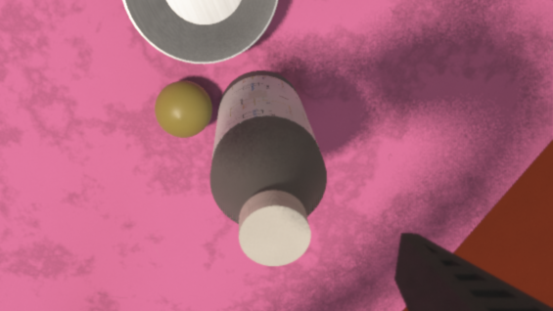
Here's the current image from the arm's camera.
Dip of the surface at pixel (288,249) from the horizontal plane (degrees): 0 deg
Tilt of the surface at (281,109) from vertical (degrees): 0 deg
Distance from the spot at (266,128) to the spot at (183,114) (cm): 9 centimeters
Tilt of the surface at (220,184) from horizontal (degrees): 62 deg
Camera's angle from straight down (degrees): 25 deg
